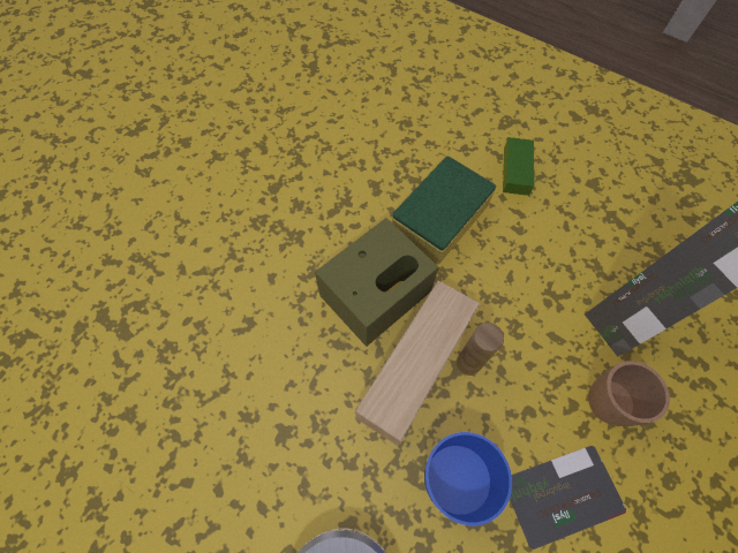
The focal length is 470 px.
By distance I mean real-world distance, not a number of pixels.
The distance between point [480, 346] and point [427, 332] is 5.8 cm.
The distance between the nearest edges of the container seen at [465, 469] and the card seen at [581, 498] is 1.0 cm.
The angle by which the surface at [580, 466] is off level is 0 degrees.
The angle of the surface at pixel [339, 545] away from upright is 90 degrees.
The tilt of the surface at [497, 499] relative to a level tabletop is 85 degrees.
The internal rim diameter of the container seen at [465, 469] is 5.9 cm.
